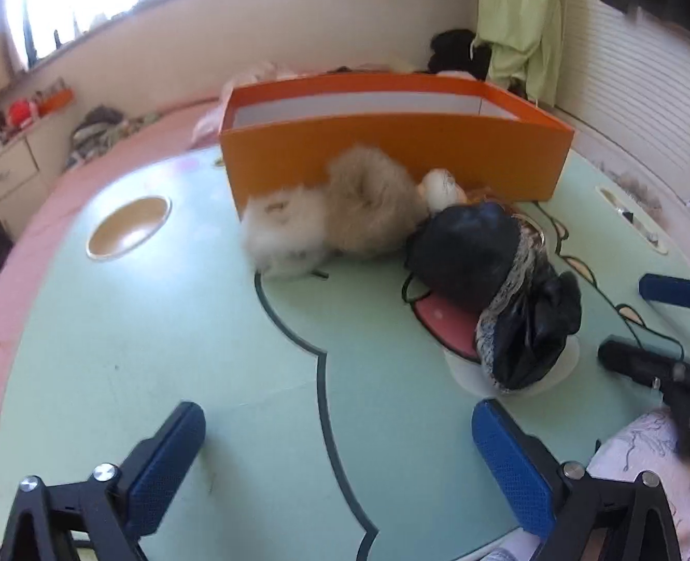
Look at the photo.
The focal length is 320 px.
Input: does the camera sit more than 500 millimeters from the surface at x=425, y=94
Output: No
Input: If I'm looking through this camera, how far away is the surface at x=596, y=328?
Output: 134 millimeters
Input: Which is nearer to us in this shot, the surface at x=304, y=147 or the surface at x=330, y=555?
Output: The surface at x=330, y=555
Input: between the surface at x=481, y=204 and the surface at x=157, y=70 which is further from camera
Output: The surface at x=157, y=70
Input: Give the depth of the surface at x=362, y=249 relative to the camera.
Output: 141 millimeters
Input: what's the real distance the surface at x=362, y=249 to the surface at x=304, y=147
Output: 60 millimeters
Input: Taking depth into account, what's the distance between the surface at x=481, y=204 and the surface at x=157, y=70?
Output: 1449 millimeters
